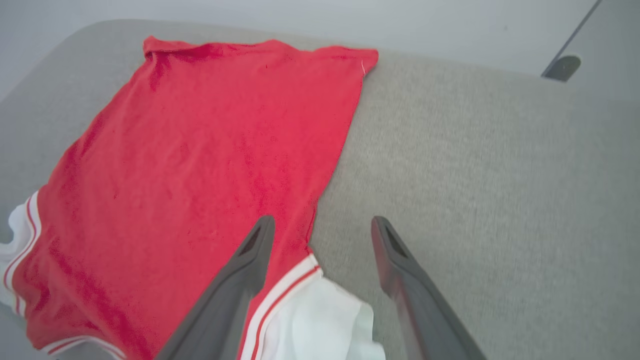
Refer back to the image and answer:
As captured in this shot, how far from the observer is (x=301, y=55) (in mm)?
346

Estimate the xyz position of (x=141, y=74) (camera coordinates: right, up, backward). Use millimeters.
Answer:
(-261, 153, -359)

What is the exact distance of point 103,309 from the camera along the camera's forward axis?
0.222 metres

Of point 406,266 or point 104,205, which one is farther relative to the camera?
point 104,205

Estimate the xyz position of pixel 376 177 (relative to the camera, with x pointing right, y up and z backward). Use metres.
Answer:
(0.056, 0.001, -0.246)

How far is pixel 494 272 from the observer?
0.204m

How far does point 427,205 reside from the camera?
0.757ft

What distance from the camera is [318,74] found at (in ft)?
1.047

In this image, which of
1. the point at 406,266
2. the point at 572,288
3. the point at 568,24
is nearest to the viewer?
the point at 406,266

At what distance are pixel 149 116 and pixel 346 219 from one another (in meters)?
0.282

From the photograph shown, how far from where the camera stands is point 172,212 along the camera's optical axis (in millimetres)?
255

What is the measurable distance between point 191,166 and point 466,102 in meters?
0.317

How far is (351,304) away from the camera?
0.625 feet

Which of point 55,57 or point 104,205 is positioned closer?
point 104,205

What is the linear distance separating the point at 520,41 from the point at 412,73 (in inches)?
11.09

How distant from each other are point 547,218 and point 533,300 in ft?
0.246

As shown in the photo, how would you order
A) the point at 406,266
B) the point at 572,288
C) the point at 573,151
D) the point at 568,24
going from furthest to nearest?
the point at 568,24 → the point at 573,151 → the point at 572,288 → the point at 406,266

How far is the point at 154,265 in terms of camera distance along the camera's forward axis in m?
0.237

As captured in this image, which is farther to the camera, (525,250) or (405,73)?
(405,73)

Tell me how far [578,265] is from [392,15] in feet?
1.529

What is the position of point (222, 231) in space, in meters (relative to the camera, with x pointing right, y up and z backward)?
(-0.093, -0.051, -0.239)

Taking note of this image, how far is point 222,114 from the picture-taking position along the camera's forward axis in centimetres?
30.2

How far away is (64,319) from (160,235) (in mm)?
116
